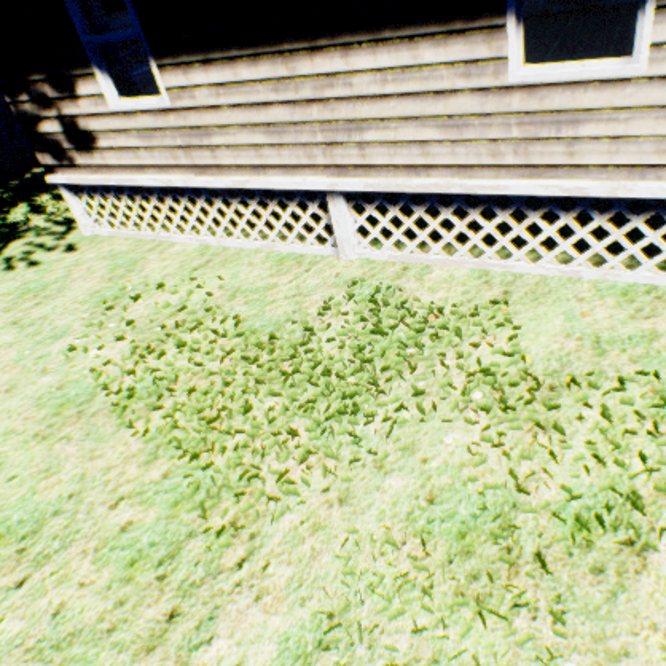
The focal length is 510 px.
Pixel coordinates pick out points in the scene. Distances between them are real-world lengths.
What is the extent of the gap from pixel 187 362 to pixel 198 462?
144 cm

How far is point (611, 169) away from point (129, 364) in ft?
16.5

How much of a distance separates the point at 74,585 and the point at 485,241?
16.7 feet

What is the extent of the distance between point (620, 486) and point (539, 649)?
1173 mm

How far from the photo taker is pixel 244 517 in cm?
377

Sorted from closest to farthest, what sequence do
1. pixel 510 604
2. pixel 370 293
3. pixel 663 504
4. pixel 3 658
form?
pixel 510 604
pixel 663 504
pixel 3 658
pixel 370 293

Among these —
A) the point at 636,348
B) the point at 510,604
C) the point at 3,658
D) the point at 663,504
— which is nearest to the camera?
the point at 510,604

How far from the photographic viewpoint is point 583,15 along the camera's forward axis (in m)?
10.7

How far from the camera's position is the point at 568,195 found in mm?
4428

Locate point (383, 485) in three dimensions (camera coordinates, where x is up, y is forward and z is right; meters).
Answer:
(-1.08, 3.71, 0.37)

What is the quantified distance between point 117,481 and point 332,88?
4.08m

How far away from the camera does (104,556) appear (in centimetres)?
377

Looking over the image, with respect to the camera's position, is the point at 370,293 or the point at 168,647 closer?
the point at 168,647

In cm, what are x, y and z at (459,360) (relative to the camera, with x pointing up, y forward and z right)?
(-24, 451, 114)

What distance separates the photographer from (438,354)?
4598mm

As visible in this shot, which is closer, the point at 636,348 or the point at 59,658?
the point at 59,658

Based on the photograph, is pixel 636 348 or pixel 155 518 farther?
pixel 636 348

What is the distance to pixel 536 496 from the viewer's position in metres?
3.38

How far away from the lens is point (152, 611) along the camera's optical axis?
3388 millimetres

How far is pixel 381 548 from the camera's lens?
11.0 ft

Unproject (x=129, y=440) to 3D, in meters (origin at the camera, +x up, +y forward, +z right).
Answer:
(-0.92, 4.63, -1.76)

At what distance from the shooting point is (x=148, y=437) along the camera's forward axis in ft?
14.9

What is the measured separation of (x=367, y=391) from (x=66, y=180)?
6.15m
